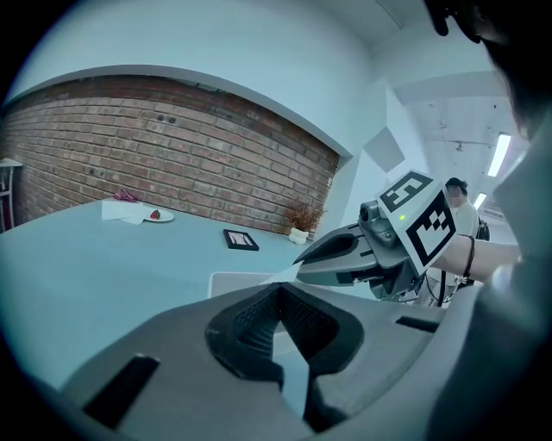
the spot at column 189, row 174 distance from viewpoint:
56 cm
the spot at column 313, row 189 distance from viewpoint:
87 cm
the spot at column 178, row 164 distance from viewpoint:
53 cm
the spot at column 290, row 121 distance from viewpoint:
69 cm
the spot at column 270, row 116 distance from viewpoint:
64 cm
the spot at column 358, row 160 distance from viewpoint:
73 cm
